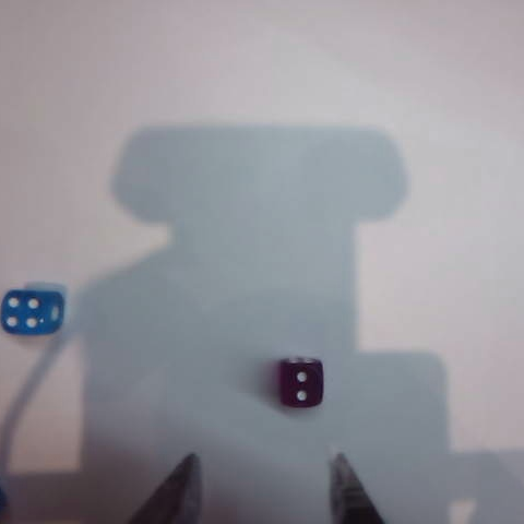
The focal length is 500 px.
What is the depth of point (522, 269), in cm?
15.1
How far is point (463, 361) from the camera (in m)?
0.148
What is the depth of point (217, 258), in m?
0.143
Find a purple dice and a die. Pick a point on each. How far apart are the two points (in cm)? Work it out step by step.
Purple dice: at (300, 373), depth ≈ 13.2 cm
Die: at (31, 311), depth ≈ 12.7 cm
Gap in the image plane ≈ 7.1 cm
Depth gap = 13.2 - 12.7 = 0.5 cm
Total distance = √(gap in the image plane² + depth gap²) = √(7.1² + 0.5²) = 7.1 cm
